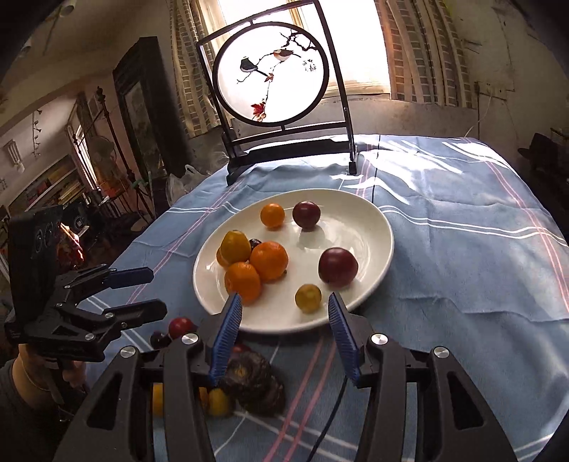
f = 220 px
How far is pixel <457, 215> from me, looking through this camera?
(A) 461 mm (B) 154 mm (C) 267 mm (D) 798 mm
C
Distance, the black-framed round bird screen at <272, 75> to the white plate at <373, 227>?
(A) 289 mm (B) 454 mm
B
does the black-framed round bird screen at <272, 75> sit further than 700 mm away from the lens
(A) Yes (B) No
B
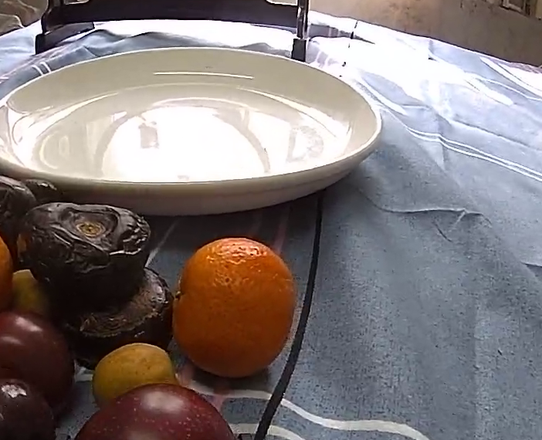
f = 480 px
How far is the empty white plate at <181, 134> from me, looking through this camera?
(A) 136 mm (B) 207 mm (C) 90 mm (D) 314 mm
D
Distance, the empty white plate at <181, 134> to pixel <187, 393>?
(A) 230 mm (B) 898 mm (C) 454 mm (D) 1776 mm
A
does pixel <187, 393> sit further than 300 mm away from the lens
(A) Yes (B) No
B
